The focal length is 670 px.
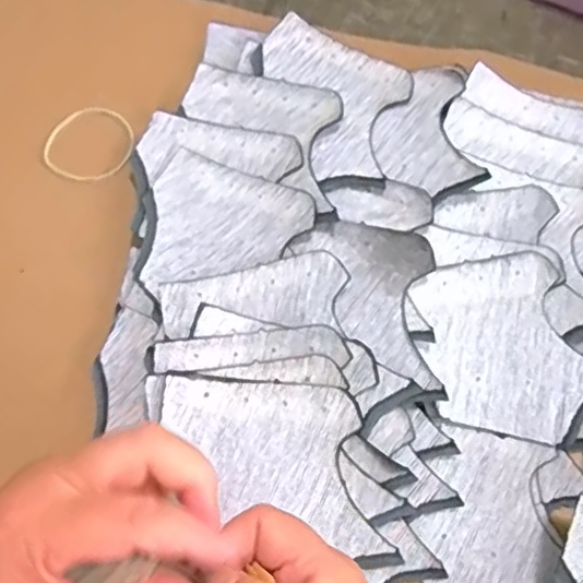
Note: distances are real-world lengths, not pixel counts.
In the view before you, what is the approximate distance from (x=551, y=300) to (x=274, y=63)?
0.777 feet

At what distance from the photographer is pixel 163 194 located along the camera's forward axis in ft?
1.388

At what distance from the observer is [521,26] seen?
0.482 m

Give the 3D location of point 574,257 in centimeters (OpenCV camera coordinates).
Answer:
(16.6, -2.0, 38.3)

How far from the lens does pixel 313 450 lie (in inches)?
13.64

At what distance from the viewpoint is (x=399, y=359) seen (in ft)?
1.170

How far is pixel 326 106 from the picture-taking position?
1.399 ft

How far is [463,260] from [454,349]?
0.181ft

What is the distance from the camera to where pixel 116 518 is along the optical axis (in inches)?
9.20

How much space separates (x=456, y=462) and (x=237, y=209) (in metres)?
0.195

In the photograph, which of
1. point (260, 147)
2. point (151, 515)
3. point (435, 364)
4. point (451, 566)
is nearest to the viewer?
point (151, 515)

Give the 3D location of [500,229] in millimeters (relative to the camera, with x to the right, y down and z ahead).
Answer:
(124, -36, 392)

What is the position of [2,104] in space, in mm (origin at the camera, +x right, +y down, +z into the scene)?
(-186, -119, 471)

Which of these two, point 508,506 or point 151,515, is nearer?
point 151,515

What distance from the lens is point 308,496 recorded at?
0.343 metres

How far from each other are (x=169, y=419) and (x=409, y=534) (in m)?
0.140

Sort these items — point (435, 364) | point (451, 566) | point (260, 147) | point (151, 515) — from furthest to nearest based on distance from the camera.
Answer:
point (260, 147) > point (435, 364) > point (451, 566) > point (151, 515)

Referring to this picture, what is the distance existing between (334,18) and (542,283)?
0.256 meters

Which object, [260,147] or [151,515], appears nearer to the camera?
[151,515]

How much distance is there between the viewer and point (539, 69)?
0.463 m

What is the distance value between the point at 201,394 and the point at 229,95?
0.205 m

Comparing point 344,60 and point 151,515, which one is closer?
point 151,515

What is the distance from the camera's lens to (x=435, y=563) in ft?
1.072
